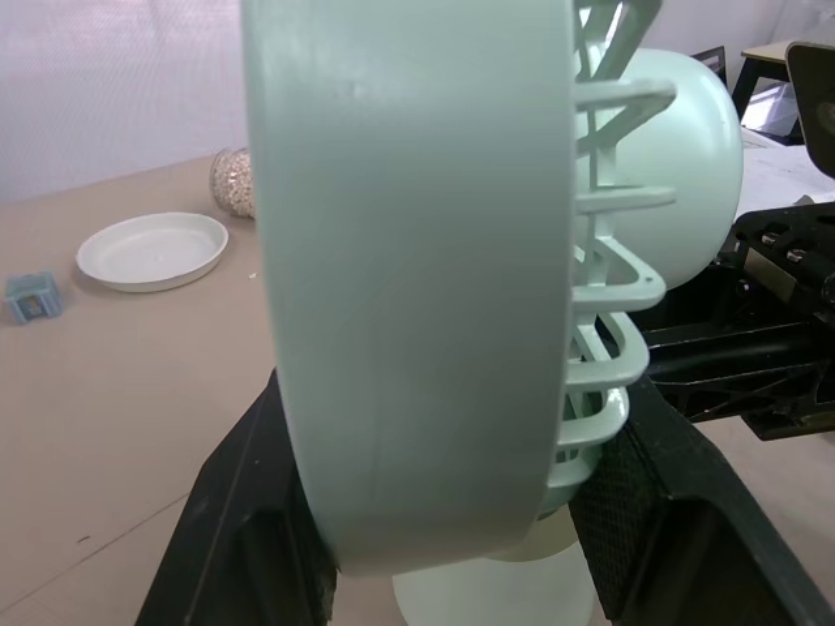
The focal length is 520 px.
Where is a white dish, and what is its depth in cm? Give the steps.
Position in the image: (153, 251)
Endpoints: (76, 262), (227, 243)
Apparent size = √((227 - 76)² + (262 - 243)²) = 152 px
Physical size ≈ 10.7 cm
Distance from the camera = focal length · physical size / apparent size = 520 · 10.7 / 152 = 36.6 cm
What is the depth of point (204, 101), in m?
0.658
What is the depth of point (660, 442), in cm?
6.2
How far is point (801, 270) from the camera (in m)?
0.118
